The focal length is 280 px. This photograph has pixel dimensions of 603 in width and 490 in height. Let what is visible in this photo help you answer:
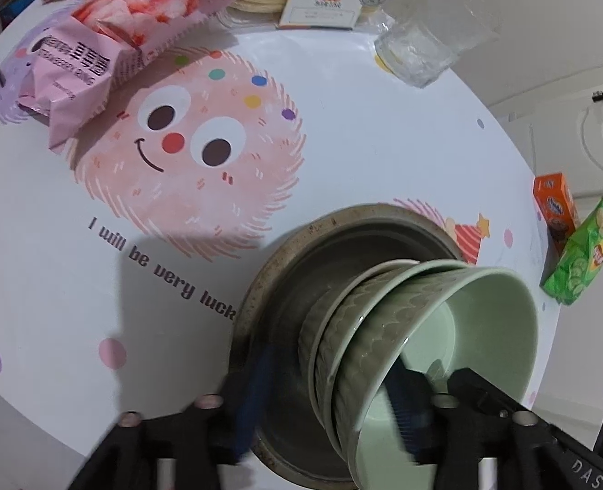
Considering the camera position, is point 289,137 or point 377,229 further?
point 289,137

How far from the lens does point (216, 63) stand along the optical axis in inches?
7.05

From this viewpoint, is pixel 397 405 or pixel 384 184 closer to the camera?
pixel 397 405

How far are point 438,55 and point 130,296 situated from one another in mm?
317

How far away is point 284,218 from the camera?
187mm

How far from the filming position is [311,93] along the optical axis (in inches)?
8.01

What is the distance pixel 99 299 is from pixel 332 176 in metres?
0.181

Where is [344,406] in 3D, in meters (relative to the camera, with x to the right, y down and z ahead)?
(0.014, 0.054, 0.083)

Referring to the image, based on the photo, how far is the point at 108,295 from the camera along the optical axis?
143mm

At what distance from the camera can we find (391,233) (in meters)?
0.161

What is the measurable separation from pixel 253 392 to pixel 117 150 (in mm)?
172

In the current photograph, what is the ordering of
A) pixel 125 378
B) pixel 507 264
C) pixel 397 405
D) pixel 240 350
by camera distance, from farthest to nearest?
pixel 507 264 → pixel 125 378 → pixel 240 350 → pixel 397 405

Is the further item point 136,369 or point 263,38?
point 263,38

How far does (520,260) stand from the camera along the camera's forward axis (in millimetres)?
288

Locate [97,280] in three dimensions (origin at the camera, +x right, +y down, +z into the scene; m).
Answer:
(-0.129, 0.018, 0.142)

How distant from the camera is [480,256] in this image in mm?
255

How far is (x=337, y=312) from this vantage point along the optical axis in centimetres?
11.5

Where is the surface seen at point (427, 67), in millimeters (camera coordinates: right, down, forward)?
(119, -182, 219)

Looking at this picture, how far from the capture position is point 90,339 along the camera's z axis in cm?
13.5

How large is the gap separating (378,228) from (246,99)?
0.133 metres

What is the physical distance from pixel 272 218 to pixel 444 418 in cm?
15.2

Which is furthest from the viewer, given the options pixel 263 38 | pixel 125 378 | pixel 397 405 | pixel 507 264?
pixel 507 264

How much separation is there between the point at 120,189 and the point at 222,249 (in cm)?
8.1
